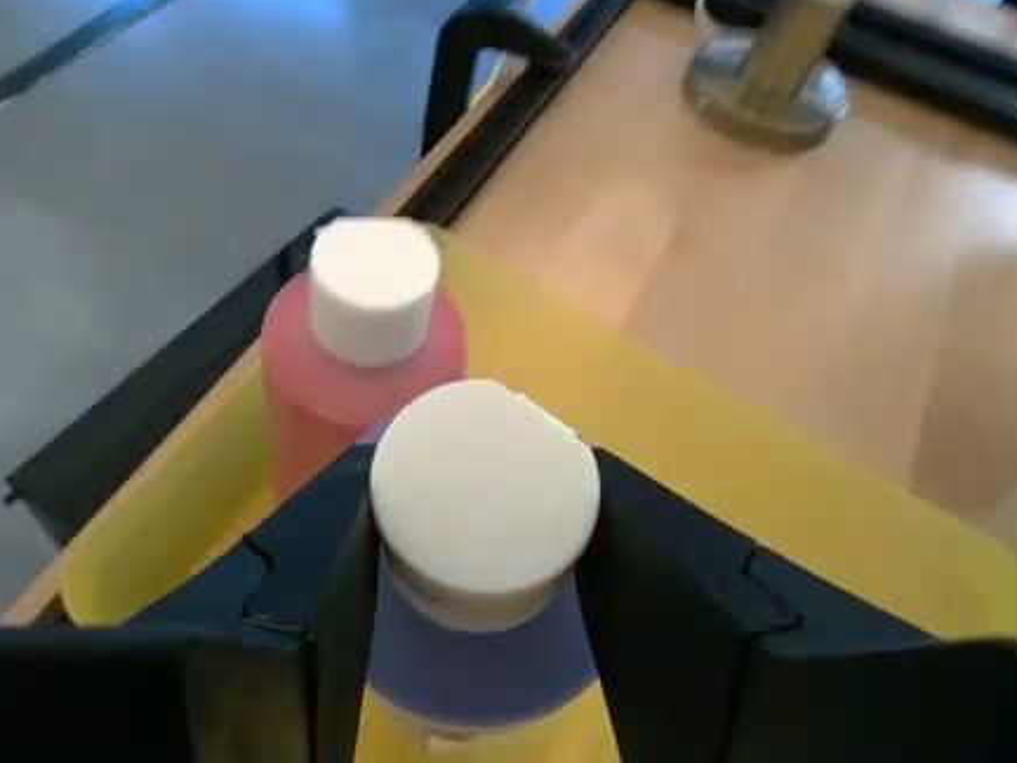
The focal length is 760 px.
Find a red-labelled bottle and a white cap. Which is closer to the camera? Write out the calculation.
Red-labelled bottle: at (363, 330), depth ≈ 16.0 cm
White cap: at (483, 469), depth ≈ 8.9 cm
Depths: 8.9 < 16.0
Answer: white cap
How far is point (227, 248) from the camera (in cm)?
148.4
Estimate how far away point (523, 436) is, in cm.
9.1
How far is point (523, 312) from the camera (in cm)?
29.8
